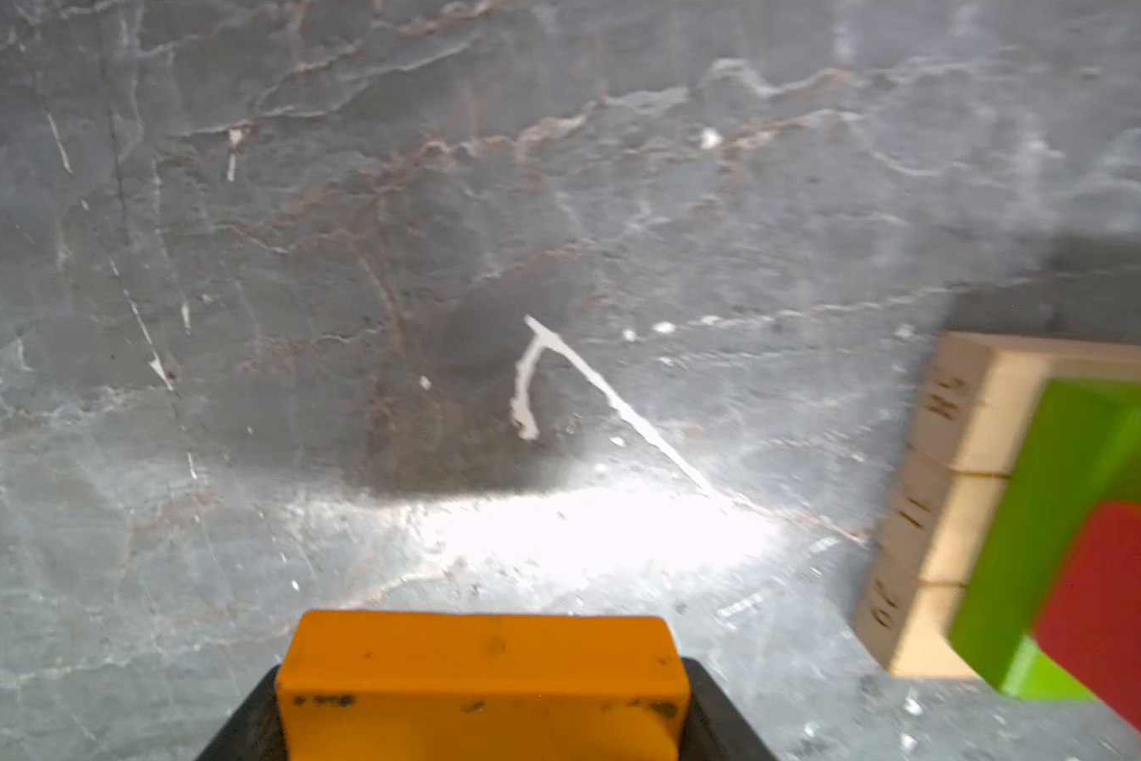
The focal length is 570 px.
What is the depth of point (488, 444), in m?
0.124
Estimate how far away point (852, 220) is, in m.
0.113
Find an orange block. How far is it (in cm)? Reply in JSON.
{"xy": [512, 722], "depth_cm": 8.0}
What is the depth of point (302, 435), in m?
0.121
